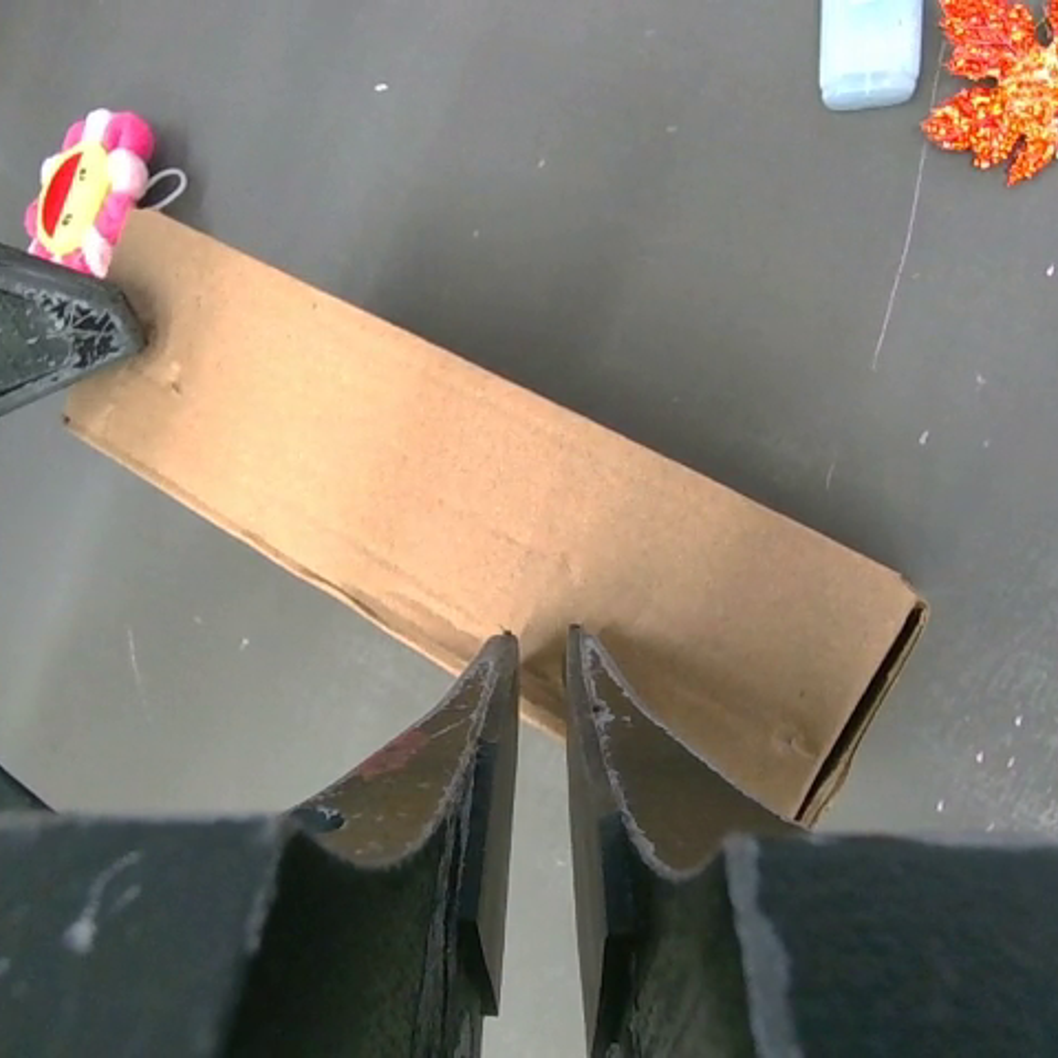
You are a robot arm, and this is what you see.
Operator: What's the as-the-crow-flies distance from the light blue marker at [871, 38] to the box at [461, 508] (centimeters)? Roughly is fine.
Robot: 16 cm
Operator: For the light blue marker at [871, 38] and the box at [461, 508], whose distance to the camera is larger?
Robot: The light blue marker
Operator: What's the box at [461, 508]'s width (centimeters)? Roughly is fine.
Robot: 5 cm
